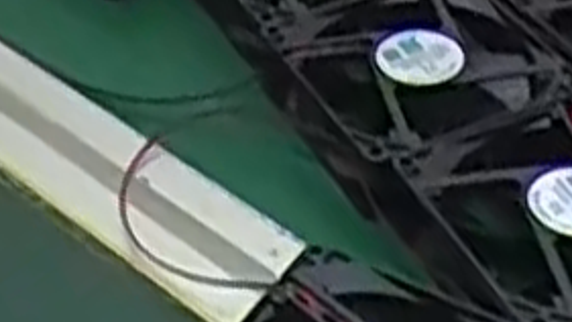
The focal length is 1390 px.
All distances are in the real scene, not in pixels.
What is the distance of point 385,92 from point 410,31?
28 mm

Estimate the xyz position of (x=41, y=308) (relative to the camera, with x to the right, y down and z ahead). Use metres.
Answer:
(-0.105, 0.063, 0.595)

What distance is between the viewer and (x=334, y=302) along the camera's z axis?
37.5 cm

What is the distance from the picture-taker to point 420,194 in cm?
41.5

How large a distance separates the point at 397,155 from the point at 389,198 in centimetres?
1.4

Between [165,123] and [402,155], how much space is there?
0.09m

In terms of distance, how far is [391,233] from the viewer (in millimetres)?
433

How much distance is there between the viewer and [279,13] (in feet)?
1.56

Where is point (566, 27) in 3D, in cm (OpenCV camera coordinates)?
(9.4, -4.5, 47.7)

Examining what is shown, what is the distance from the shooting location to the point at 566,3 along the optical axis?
48.7 cm

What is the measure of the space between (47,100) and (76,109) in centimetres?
1.2

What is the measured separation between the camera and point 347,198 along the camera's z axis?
1.451ft

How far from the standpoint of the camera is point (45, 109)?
1.749 ft

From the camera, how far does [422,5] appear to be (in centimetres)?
48.3

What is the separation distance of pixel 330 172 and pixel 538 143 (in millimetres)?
65

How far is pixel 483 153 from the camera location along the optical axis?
0.43m

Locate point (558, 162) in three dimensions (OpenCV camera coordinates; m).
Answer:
(0.080, 0.000, 0.416)
